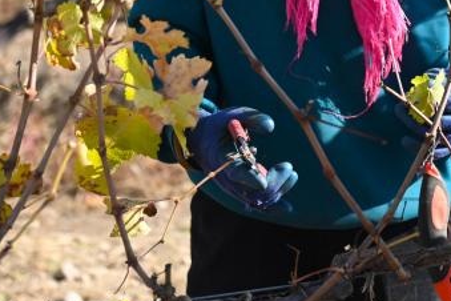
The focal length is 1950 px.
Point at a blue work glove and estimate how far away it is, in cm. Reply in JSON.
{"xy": [238, 169], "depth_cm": 246.3}
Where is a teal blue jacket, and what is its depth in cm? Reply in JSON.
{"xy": [337, 37], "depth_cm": 259.8}
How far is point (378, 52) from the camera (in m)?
2.544
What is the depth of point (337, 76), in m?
2.596
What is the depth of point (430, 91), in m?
2.403
